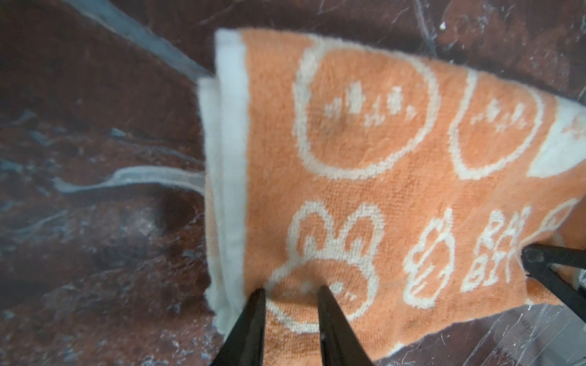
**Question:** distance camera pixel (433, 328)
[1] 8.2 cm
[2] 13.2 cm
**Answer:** [2] 13.2 cm

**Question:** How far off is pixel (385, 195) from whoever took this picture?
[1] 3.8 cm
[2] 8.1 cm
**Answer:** [2] 8.1 cm

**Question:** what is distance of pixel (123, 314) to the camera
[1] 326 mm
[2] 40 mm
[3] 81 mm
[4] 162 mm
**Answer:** [3] 81 mm

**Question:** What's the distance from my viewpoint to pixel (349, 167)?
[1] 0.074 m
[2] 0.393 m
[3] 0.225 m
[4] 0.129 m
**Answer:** [1] 0.074 m

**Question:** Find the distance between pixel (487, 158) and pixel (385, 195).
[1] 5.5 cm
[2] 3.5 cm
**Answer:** [1] 5.5 cm

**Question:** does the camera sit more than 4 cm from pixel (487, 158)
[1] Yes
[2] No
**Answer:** [1] Yes

